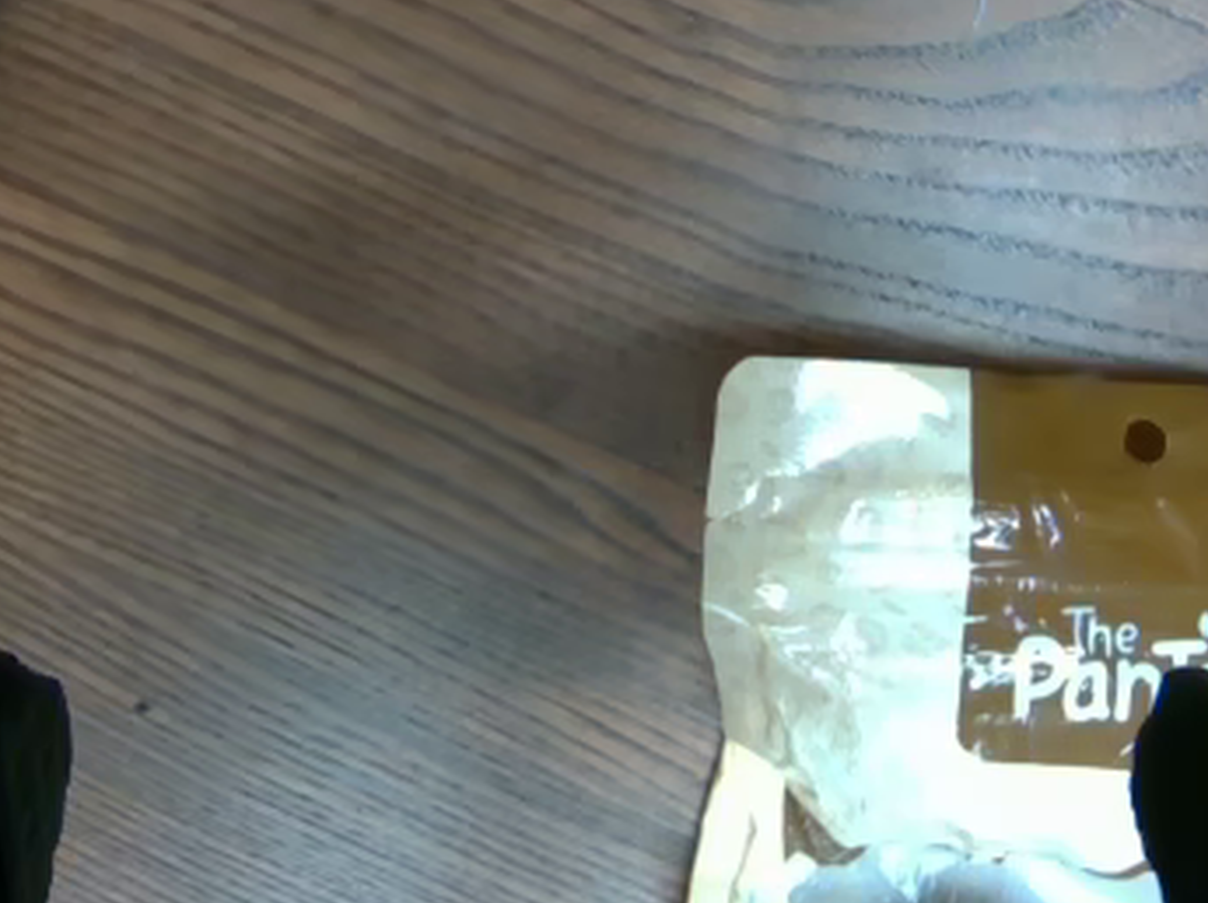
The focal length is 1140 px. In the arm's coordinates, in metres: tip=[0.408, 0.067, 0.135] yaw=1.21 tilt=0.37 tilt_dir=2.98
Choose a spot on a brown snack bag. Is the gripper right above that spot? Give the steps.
Brown snack bag: at (1006, 540)
Spot straight below the gripper: (629, 417)
Offset right in the image: about 0.065 m
Offset up in the image: about -0.011 m
Image right, in the arm's axes = (cos(yaw), sin(yaw)) = (cos(1.21), sin(1.21)) = (0.353, 0.936)
Image up, in the arm's axes = (-sin(yaw), cos(yaw)) = (-0.936, 0.353)
Move = offset right * image right + offset up * image up = 0.065 * (0.353, 0.936) + (-0.011) * (-0.936, 0.353) = (0.033, 0.057) m
New position = tip + move = (0.408, 0.067) + (0.033, 0.057) = (0.441, 0.124) m
Length of the move = sqrt(0.033^2 + 0.057^2) = 0.066 m
Lined up (within 0.02 m)? 0.066 >= 0.02, so no
